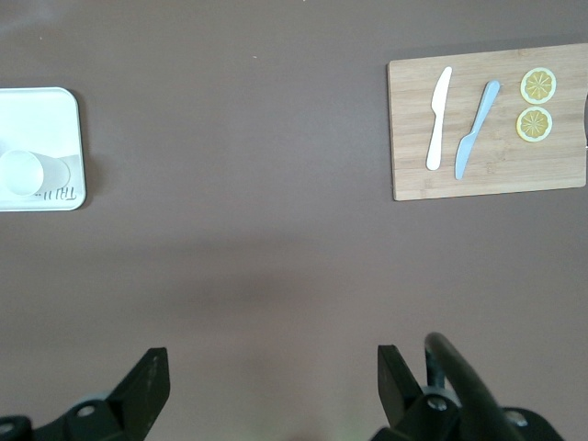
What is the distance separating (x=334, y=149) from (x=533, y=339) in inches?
20.29

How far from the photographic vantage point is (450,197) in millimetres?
636

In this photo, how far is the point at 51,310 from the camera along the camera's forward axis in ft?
2.254

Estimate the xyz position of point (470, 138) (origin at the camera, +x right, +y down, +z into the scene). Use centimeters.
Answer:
(30.2, -14.5, 61.0)

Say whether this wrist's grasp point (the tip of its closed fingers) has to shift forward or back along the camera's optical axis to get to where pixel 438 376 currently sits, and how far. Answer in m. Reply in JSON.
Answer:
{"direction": "back", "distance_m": 0.044}

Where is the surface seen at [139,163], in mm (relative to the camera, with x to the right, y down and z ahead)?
(-287, -106, 648)

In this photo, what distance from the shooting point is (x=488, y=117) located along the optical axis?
607mm

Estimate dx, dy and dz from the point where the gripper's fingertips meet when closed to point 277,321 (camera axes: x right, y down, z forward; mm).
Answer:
(-24, 128, 510)

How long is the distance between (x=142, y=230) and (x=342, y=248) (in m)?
0.372

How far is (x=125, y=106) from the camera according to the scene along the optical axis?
2.089 feet

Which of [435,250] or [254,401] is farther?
[254,401]

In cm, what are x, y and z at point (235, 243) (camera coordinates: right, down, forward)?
(-11.2, 4.1, 65.9)

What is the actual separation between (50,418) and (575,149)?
1.118 metres

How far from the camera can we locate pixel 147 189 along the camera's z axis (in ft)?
2.143

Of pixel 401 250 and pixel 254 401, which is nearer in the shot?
pixel 401 250

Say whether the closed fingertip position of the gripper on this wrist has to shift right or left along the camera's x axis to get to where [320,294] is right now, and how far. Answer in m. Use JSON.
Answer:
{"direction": "right", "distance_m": 0.056}

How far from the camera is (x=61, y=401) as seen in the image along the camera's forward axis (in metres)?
0.708

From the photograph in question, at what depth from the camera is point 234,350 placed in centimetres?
68.3

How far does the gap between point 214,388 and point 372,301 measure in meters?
0.352

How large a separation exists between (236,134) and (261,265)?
24.3 centimetres

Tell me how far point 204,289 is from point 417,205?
424 millimetres

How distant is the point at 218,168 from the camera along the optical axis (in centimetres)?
64.4

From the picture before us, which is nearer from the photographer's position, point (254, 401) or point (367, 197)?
point (367, 197)

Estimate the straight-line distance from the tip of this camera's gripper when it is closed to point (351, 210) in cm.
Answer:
50.1

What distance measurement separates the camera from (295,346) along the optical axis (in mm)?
679
